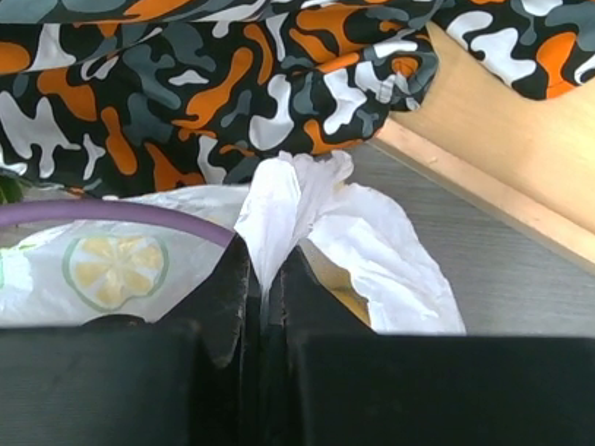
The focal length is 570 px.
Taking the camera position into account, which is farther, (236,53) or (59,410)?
(236,53)

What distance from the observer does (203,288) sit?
0.102m

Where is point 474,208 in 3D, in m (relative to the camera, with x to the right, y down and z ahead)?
(0.130, -0.011, 0.424)

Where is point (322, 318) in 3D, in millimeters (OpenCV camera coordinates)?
(4, 15, 90)

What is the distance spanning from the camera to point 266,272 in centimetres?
11.3

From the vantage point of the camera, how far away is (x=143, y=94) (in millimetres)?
342

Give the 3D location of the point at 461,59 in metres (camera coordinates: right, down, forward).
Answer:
(0.122, -0.122, 0.422)

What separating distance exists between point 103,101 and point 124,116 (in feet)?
0.078

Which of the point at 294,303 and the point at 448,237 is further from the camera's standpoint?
the point at 448,237

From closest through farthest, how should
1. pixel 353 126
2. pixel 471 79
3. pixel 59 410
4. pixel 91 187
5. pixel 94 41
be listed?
pixel 59 410 → pixel 94 41 → pixel 91 187 → pixel 353 126 → pixel 471 79

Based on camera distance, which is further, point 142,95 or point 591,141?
point 591,141

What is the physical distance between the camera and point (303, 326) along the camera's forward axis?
0.086 metres

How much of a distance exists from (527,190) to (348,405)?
1.350ft

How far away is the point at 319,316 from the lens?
9.1 centimetres

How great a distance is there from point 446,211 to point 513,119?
0.269 ft

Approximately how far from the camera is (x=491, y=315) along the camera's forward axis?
42.0 centimetres

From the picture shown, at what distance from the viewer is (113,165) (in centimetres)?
30.0

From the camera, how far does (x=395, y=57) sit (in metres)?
0.417

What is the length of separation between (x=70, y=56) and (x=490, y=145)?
29.9 centimetres

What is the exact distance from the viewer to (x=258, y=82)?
38.3cm

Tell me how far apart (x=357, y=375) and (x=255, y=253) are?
90mm

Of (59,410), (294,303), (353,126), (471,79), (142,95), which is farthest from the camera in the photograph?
(471,79)

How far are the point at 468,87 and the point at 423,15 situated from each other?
0.073 m
